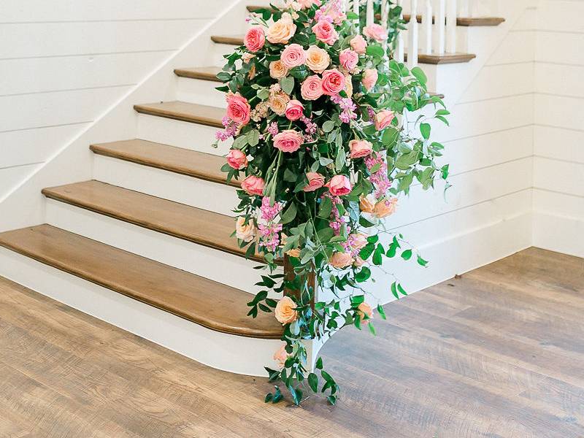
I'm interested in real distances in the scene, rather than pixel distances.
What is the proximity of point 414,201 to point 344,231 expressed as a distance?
1079mm

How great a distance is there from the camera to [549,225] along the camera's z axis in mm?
4110

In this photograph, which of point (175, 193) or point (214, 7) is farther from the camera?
point (214, 7)

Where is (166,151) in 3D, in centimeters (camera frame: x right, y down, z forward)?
(-58, -31, 377)

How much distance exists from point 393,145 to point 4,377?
4.87ft

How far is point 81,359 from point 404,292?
1146mm

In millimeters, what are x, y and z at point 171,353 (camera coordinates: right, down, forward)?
(-428, 480, 2903)

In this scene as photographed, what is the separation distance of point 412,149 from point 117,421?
1205 mm

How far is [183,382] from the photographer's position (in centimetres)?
267

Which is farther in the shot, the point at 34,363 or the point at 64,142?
the point at 64,142

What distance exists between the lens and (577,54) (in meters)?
3.89

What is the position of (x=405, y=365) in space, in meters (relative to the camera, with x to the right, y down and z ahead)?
(0.39, 0.50, 2.81)

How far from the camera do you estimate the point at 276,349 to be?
2.71 meters

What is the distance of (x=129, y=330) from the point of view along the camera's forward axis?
3082 millimetres

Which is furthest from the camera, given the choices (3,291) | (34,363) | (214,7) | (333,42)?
(214,7)

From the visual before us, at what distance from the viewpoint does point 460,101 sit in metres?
3.57

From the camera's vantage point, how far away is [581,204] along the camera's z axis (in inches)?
158

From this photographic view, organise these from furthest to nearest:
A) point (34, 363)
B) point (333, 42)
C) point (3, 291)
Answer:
point (3, 291)
point (34, 363)
point (333, 42)

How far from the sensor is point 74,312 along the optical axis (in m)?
3.26

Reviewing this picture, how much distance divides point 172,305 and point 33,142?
1.36 meters

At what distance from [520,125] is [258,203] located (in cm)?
199

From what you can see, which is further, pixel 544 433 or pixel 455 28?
pixel 455 28

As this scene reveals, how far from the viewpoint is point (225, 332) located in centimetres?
271
